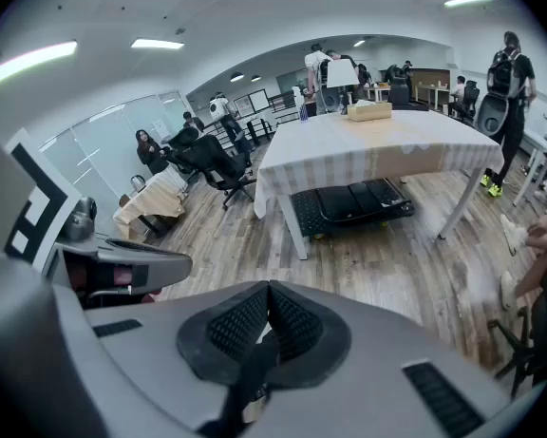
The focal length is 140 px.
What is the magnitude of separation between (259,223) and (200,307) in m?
1.28

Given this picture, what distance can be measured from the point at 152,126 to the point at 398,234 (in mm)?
4169

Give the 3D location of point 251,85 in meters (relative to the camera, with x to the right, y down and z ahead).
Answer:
(-0.614, -3.667, 2.994)

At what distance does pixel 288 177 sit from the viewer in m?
0.49

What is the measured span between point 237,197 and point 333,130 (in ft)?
4.89

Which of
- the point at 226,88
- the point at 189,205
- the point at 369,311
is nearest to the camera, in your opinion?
the point at 369,311

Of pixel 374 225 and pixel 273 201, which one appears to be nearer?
pixel 374 225

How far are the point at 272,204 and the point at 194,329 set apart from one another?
143.7 centimetres

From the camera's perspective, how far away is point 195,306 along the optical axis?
0.07 metres

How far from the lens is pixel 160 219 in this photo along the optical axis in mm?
1821

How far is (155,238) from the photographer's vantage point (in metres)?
1.93

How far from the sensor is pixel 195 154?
3.365 feet

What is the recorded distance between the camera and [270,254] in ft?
3.53

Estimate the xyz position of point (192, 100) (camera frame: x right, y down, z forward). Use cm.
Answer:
(-240.2, -347.2, 305.5)

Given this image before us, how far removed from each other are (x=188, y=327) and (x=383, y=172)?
58.9 cm

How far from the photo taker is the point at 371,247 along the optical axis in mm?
849

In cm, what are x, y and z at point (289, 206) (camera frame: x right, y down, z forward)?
(6.9, -5.4, 62.2)

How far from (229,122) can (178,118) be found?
1.65 metres

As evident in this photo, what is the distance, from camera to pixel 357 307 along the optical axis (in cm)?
6.9

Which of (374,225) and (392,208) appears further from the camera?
(374,225)

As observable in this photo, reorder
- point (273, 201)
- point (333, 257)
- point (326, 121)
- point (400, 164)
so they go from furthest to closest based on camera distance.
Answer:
point (273, 201) > point (333, 257) > point (326, 121) > point (400, 164)

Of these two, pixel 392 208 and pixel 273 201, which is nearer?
pixel 392 208

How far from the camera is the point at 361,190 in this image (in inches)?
38.91
